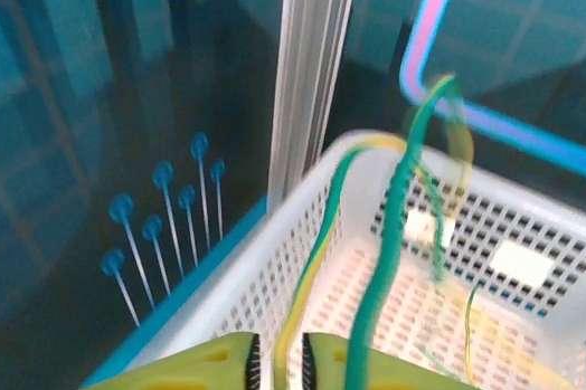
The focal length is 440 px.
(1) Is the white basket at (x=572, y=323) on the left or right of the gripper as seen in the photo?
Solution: Right.
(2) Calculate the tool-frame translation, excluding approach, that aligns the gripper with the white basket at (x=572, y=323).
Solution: Right 229 mm, down 172 mm.
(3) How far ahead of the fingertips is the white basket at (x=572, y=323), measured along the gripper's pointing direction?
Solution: About 194 mm.
